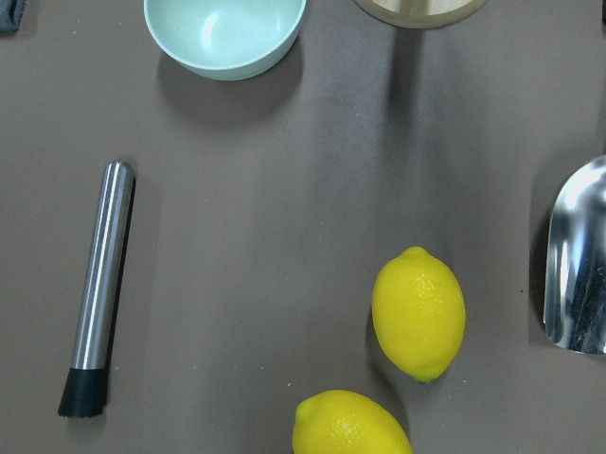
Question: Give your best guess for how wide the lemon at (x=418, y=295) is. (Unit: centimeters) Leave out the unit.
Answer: 7.4

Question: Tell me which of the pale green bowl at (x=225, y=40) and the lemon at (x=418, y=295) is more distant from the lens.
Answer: pale green bowl

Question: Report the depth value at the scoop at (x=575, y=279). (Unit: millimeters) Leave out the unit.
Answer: 330

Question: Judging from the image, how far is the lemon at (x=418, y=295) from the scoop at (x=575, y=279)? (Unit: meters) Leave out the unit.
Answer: 0.135

